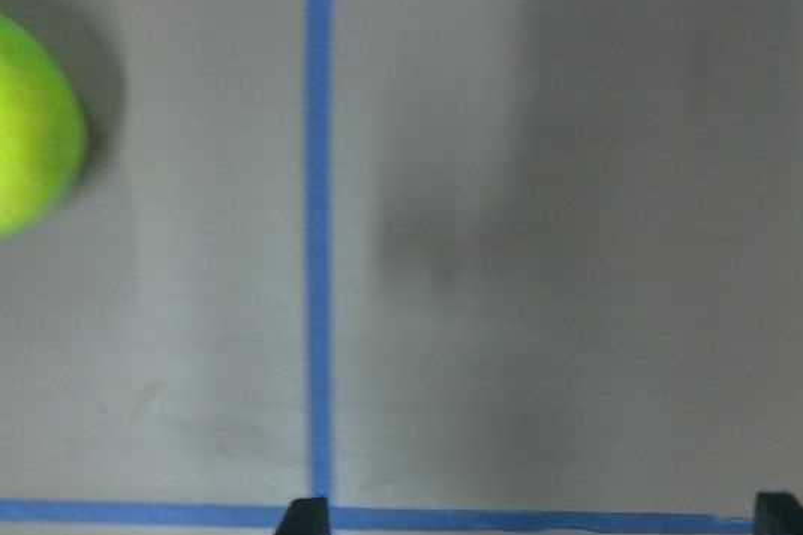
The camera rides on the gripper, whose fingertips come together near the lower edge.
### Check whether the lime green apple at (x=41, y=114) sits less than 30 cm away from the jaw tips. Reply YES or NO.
YES

